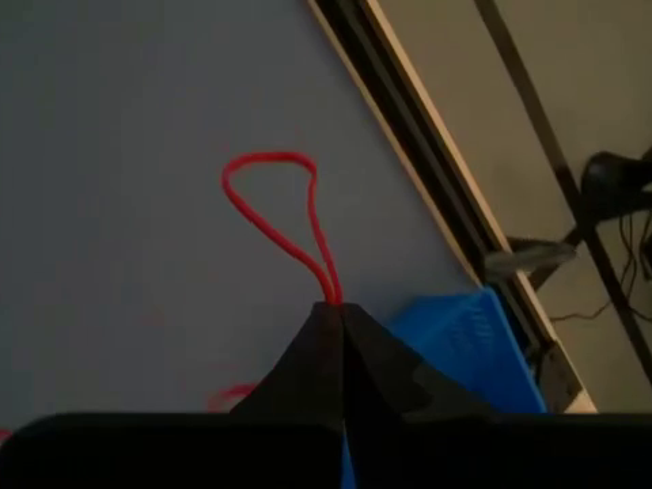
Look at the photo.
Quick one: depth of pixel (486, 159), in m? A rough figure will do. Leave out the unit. 1.48
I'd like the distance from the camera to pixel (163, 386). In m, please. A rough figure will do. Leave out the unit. 0.26
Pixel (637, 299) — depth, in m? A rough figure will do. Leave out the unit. 1.86
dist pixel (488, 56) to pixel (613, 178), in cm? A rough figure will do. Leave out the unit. 66
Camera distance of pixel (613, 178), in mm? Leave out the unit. 1649
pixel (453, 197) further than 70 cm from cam no
